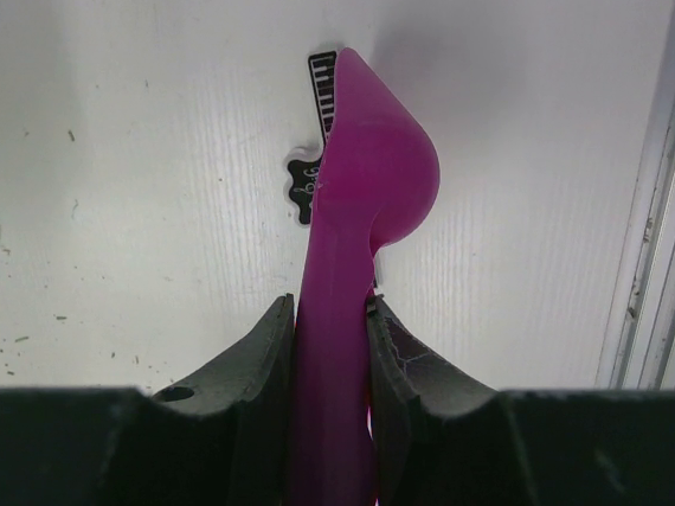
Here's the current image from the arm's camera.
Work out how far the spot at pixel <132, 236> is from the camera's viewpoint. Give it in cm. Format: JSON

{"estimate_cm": 33.3}

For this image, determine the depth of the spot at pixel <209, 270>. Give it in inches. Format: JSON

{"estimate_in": 13.0}

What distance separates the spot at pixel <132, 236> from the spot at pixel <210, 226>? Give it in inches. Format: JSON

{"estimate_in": 2.5}

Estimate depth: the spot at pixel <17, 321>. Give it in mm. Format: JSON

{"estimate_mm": 390}

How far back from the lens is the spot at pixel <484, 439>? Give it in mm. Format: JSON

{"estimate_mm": 41}

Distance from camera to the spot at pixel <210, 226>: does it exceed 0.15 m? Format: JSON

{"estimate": true}

